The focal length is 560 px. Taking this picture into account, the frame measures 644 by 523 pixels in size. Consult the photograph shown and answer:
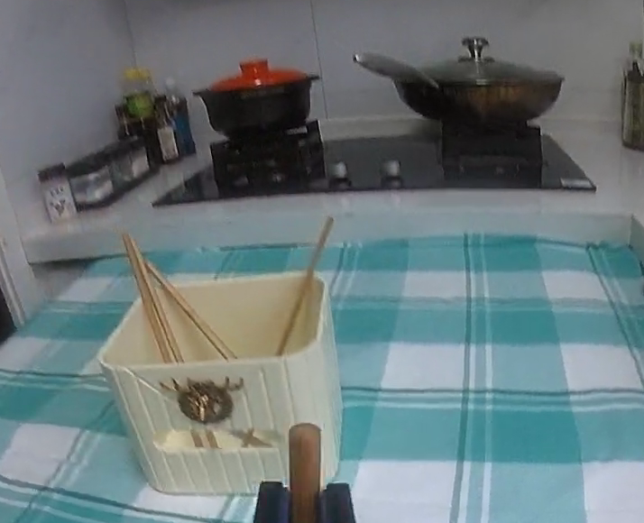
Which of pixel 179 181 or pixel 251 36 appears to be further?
pixel 251 36

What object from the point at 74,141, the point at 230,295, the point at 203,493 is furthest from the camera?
the point at 74,141

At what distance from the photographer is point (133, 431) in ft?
1.23

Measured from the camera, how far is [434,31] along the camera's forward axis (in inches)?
46.58

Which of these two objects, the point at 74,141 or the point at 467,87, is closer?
the point at 467,87

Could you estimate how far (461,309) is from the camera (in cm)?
60.9

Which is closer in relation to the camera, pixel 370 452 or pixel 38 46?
pixel 370 452

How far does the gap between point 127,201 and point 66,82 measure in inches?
12.59

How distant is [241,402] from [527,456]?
22.4 cm

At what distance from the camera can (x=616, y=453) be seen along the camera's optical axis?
37.5 cm

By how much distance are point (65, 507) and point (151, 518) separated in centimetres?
8.4

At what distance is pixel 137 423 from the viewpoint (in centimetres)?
36.9

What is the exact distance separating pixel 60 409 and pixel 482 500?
42.2 centimetres

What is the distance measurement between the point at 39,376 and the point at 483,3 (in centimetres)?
114.5

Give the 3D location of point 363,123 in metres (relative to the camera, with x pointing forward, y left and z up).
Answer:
(1.294, -0.100, 0.332)

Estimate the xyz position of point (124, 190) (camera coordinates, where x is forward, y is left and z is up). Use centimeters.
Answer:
(109.7, 40.7, 15.6)

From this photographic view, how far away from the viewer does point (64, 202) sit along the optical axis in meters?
0.95

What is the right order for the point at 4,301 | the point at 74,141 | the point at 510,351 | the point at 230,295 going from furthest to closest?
the point at 74,141
the point at 4,301
the point at 510,351
the point at 230,295

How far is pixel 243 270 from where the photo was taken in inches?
30.49

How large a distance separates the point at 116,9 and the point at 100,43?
0.14m

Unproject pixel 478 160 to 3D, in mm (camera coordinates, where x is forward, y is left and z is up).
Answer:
(942, -274, 184)

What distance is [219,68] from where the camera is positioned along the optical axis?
131.6 cm

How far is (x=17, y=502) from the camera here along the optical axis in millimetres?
395
